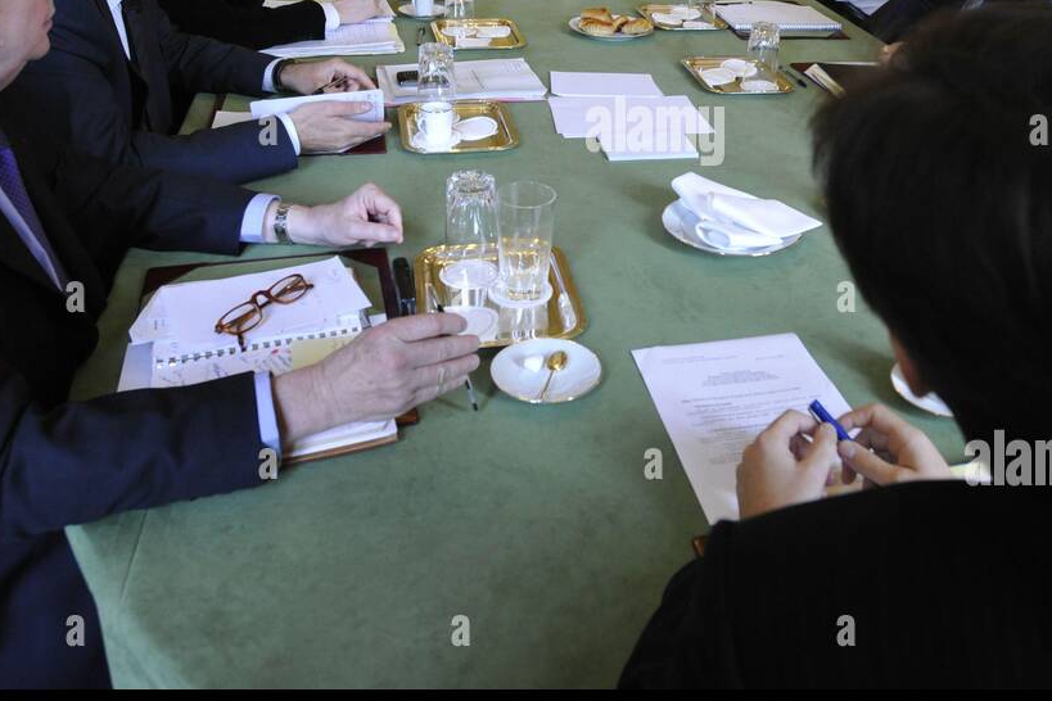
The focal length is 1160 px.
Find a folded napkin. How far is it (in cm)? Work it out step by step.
Pixel: (737, 215)
Endpoints: (672, 188), (821, 225)
Size in the image = sqrt((821 - 672)**2 + (225 - 188)**2) = 154 px
Real size ~ 20.3 cm
Depth = focal length * real size / size in the image = 1160 * 20.3 / 154 = 152.9 cm
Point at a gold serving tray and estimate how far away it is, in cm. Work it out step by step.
Pixel: (509, 316)
Endpoints: (419, 276), (583, 319)
Size in the image = sqrt((583 - 419)**2 + (319 - 276)**2) = 170 px
Real size ~ 20.0 cm
Depth = focal length * real size / size in the image = 1160 * 20.0 / 170 = 136.5 cm
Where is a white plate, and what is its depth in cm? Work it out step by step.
Pixel: (694, 240)
Endpoints: (660, 220), (790, 247)
Size in the image = sqrt((790 - 660)**2 + (247 - 220)**2) = 133 px
Real size ~ 17.8 cm
Depth = focal length * real size / size in the image = 1160 * 17.8 / 133 = 155.2 cm
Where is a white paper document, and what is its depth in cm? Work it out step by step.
Pixel: (728, 403)
Endpoints: (672, 442), (806, 349)
Size in the image = sqrt((806 - 672)**2 + (442 - 349)**2) = 163 px
Real size ~ 17.3 cm
Depth = focal length * real size / size in the image = 1160 * 17.3 / 163 = 123.1 cm
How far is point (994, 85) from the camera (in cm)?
75.1
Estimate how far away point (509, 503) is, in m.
1.077
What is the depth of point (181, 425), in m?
1.052
